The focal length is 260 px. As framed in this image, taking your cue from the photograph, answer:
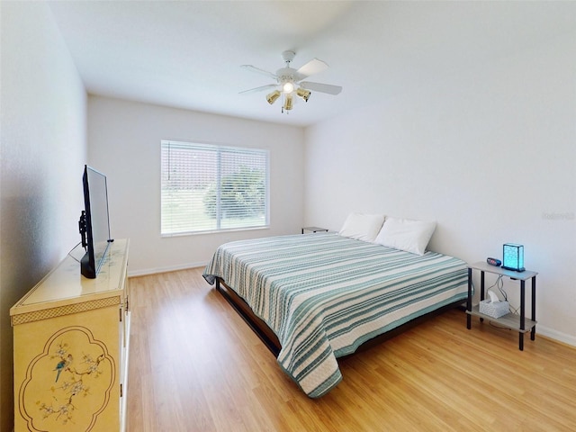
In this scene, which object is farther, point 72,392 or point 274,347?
point 274,347

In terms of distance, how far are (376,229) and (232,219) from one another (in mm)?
2470

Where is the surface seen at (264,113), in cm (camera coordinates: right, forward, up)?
(-39, 432, 168)

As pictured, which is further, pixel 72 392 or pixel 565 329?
pixel 565 329

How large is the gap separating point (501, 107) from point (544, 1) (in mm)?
912

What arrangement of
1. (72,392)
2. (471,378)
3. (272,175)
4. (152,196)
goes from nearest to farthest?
1. (72,392)
2. (471,378)
3. (152,196)
4. (272,175)

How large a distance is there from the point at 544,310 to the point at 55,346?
3.47 m

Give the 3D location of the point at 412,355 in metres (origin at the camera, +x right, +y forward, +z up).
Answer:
(0.98, 2.05, -1.09)

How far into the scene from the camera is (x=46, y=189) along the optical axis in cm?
177

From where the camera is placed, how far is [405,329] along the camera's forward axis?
7.64 ft

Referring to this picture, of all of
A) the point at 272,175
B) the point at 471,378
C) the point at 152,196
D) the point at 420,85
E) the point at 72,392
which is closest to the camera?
the point at 72,392

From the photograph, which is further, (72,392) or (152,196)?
(152,196)

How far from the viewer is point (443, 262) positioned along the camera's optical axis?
8.94 ft

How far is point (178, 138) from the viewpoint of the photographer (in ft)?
13.3

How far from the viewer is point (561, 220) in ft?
7.25

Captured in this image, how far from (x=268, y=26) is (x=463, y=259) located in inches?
118

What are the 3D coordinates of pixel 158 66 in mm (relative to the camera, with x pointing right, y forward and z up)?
(-1317, 2676, 1529)

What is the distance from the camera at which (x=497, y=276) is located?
263cm

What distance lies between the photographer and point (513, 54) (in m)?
2.42

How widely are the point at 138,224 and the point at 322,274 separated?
3006 mm

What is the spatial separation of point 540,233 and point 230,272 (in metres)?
2.95

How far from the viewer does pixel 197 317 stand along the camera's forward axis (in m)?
2.67

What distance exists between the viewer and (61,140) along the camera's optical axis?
2.17 meters
